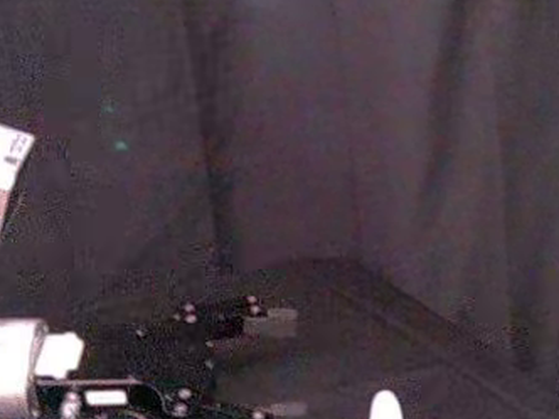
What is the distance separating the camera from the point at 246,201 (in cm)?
87.2

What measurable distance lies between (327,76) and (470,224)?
0.28m

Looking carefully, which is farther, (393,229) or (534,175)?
(393,229)

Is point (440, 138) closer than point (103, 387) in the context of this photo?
No

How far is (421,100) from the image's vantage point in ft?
2.77

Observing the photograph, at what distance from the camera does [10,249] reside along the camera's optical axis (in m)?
0.81

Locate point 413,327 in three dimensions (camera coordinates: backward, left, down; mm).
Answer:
(-687, -141, 124)

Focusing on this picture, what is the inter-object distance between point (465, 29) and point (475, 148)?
153 mm

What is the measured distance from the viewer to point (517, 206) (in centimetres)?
85.9

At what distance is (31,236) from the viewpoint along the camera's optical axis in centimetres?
81.3

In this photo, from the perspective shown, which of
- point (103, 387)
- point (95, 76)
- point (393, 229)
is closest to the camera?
point (103, 387)

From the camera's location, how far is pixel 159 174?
83.1cm

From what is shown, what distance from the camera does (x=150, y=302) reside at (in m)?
0.81

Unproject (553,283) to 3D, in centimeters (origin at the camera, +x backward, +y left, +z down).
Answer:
(-85.5, -36.5, 9.9)

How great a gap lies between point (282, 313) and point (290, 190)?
0.45m

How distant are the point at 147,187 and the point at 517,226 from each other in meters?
0.48

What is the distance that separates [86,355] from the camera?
397 millimetres

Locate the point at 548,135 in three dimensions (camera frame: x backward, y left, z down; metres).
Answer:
(-0.817, -0.342, -0.094)

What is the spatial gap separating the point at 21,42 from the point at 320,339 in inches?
18.07

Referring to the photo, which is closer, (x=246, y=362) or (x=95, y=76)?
(x=246, y=362)

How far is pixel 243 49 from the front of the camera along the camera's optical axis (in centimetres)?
81.4

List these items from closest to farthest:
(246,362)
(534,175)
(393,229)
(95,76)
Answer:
1. (246,362)
2. (95,76)
3. (534,175)
4. (393,229)

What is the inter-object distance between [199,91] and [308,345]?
0.34 meters
